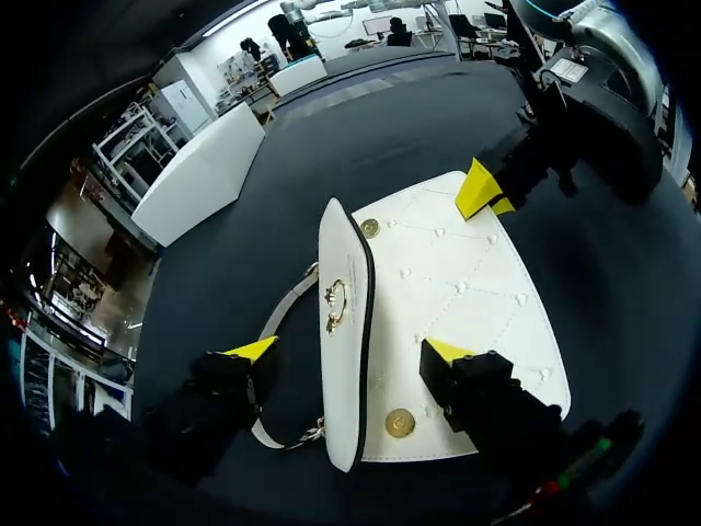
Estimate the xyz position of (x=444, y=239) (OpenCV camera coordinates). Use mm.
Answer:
(68, -16, 158)

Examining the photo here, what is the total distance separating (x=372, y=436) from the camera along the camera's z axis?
105 millimetres

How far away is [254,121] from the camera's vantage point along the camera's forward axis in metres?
0.615

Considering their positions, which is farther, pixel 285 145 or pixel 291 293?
pixel 285 145

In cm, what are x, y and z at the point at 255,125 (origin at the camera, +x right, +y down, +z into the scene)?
(-30.7, -44.2, 61.8)

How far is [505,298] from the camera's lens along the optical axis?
117mm

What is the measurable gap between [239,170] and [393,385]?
0.540 metres

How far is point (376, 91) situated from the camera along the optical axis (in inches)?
22.52

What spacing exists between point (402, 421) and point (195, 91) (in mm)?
5620

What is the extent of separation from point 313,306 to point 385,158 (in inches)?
9.85

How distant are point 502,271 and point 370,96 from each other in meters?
0.645

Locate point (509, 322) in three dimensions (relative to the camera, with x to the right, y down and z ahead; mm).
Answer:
(94, 36, 109)

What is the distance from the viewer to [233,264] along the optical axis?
32.7 cm

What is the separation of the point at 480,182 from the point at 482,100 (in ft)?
1.462

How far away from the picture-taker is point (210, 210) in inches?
17.62

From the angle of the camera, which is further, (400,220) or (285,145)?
(285,145)

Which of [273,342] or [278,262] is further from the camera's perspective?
[278,262]

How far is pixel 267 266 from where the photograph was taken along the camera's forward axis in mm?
294

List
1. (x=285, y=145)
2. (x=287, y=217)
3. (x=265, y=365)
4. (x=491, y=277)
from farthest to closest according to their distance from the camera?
1. (x=285, y=145)
2. (x=287, y=217)
3. (x=491, y=277)
4. (x=265, y=365)

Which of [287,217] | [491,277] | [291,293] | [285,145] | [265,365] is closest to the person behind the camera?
[265,365]

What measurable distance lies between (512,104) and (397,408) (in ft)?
1.936

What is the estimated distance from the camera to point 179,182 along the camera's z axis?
373 millimetres

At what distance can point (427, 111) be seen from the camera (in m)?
0.395
